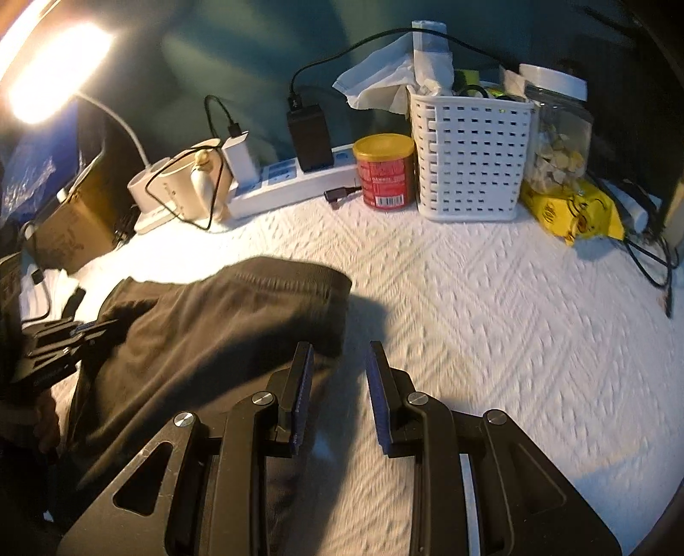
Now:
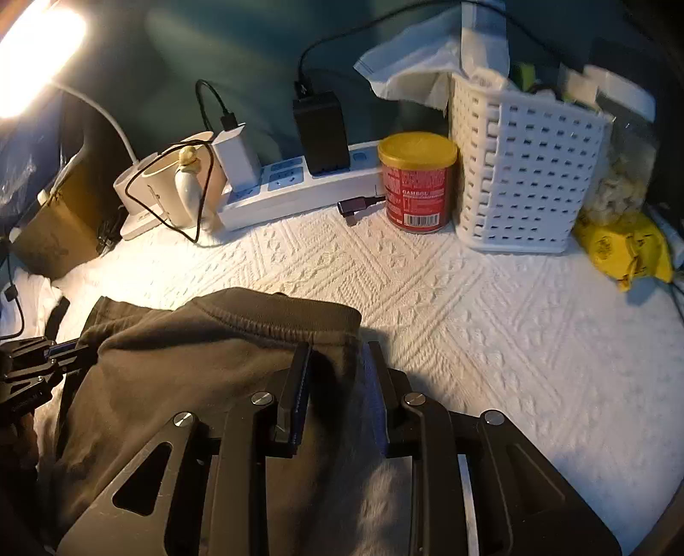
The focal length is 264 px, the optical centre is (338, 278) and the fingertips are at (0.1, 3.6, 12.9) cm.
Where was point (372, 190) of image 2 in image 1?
[352, 182]
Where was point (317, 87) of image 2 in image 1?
[305, 102]
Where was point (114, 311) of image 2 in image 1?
[136, 290]
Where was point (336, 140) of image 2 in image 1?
[321, 143]
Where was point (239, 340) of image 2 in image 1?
[251, 300]
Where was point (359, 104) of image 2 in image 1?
[340, 114]
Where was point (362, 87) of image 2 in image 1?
[342, 100]
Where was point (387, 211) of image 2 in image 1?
[363, 197]
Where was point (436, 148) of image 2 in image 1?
[397, 143]
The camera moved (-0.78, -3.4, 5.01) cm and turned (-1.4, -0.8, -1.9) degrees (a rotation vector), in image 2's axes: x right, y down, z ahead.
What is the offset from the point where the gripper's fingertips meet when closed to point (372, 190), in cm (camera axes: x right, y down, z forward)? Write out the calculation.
Same point in image 1: (352, 182)
Lens distortion: too large to triangulate
Depth ≈ 22.1 cm
Right of the camera ≈ 3.0 cm
Down from the camera ≈ -7.7 cm
Offset = (right, down, depth) − fingertips = (3.0, -7.7, 22.1) − (0.1, 3.6, 12.9) = (2.9, -11.3, 9.2) cm
Would closing now pinch that exact spot? no
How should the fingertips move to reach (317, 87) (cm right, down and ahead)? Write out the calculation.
Same point in image 1: (305, 102)
Lens distortion: too large to triangulate
Depth ≈ 17.8 cm
Right of the camera ≈ -1.8 cm
Down from the camera ≈ -16.0 cm
Offset = (right, down, depth) − fingertips = (-1.8, -16.0, 17.8) − (0.1, 3.6, 12.9) = (-1.9, -19.6, 4.9) cm
Would closing now pinch that exact spot? no
